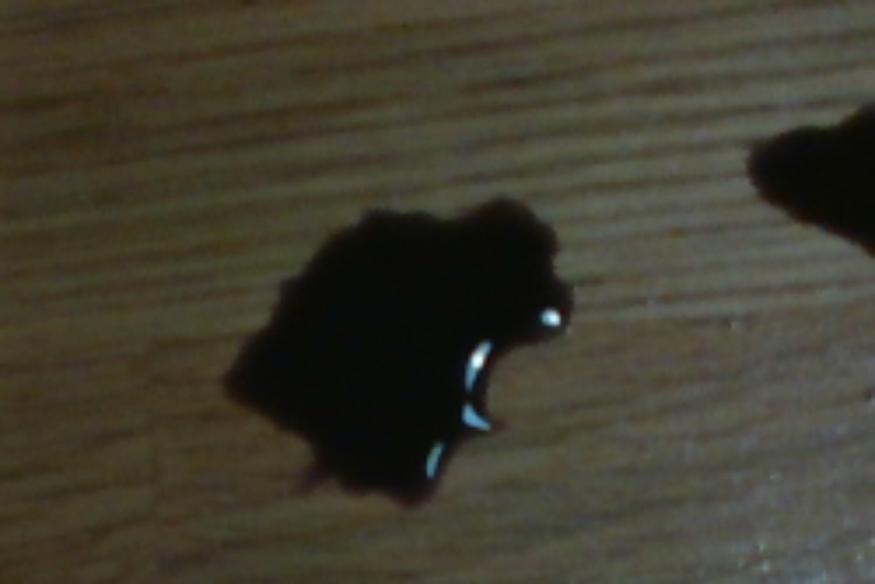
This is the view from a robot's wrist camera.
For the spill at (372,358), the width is 2.4 centimeters.
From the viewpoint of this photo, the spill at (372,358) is 22.6 centimeters away.
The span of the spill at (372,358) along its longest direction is 3.4 centimeters.
